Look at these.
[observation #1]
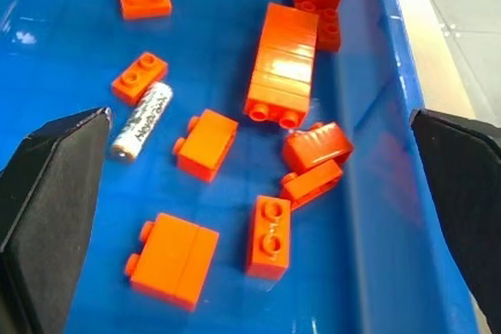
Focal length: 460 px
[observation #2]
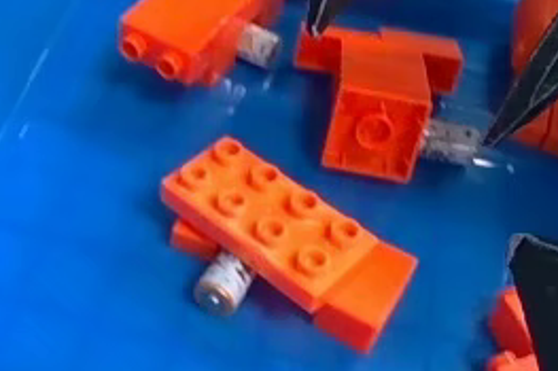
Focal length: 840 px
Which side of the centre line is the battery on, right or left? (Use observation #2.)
right

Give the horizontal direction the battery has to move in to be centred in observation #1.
right

